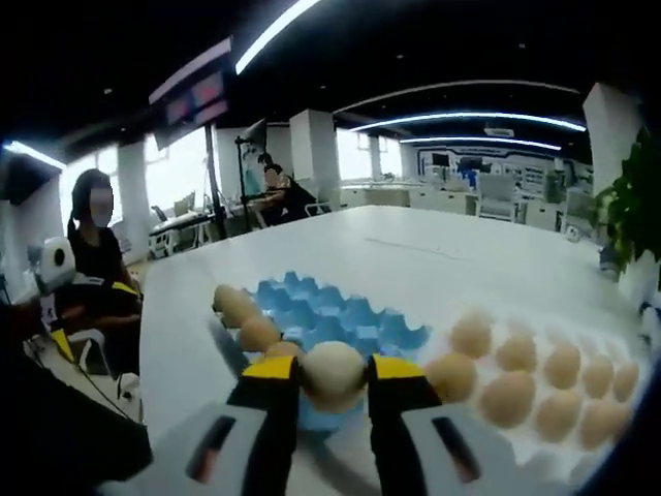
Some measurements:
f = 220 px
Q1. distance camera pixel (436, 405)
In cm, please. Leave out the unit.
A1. 5.7

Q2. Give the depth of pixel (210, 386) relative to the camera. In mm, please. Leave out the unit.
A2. 166

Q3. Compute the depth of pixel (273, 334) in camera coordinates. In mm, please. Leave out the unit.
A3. 179

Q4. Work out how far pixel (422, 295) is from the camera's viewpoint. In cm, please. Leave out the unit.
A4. 31.5

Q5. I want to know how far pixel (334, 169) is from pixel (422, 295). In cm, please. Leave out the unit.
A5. 475.6

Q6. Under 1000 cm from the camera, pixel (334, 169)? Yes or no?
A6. yes

